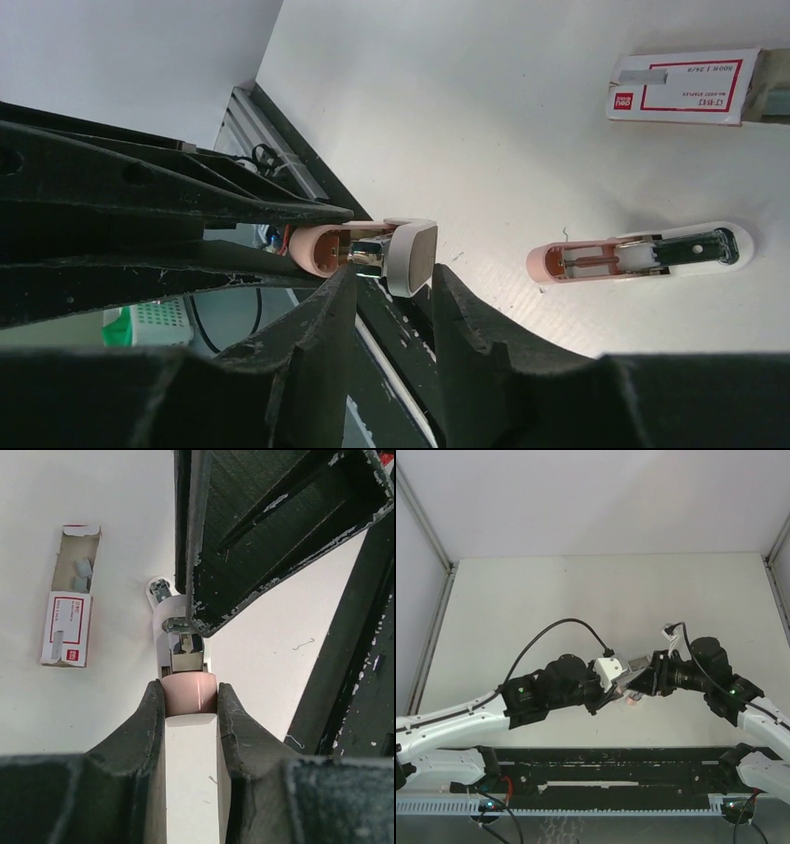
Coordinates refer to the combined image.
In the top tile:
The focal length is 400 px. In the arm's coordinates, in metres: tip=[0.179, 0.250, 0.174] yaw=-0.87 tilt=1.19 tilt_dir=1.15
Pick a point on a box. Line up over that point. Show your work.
Box: pixel (685, 86)
Spot straight below the gripper: (401, 270)
Error right in the image ~ 0.066 m
Error up in the image ~ 0.100 m
Image right, in the arm's axes = (cos(yaw), sin(yaw)) = (cos(-0.87), sin(-0.87)) = (0.645, -0.764)
Image up, in the arm's axes = (-sin(yaw), cos(yaw)) = (0.764, 0.645)
Move = error right * image right + error up * image up = 0.066 * (0.645, -0.764) + 0.100 * (0.764, 0.645) = (0.119, 0.014) m
New position = tip + move = (0.179, 0.250) + (0.119, 0.014) = (0.298, 0.264) m
Length of the move = sqrt(0.119**2 + 0.014**2) = 0.120 m
Lined up already (within 0.02 m)? 0.120 >= 0.02, so no
